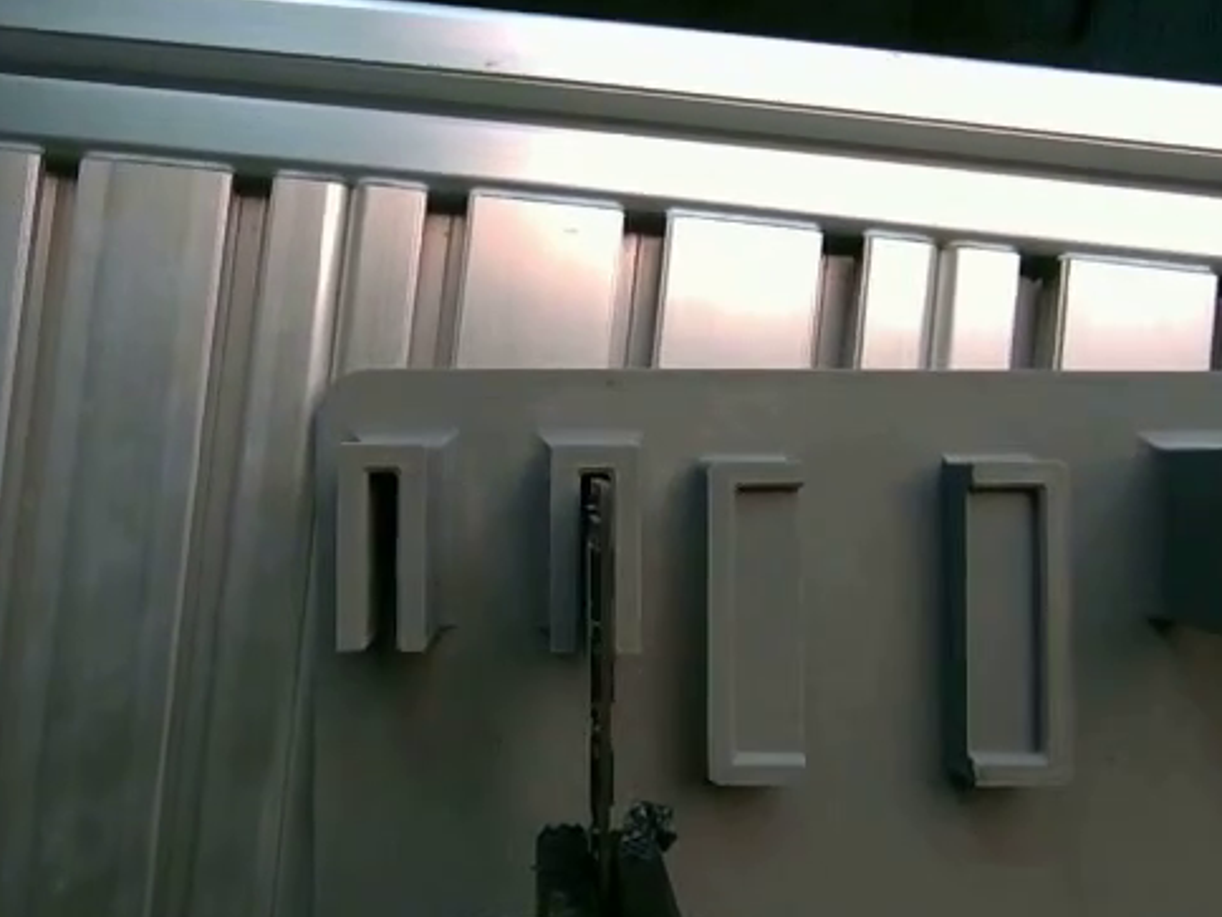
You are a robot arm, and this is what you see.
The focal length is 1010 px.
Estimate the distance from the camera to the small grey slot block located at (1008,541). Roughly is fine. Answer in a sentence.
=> The distance between the lens and the small grey slot block located at (1008,541) is 7 inches.
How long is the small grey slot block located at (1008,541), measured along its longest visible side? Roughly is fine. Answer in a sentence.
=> End to end, the small grey slot block located at (1008,541) spans about 2 inches.
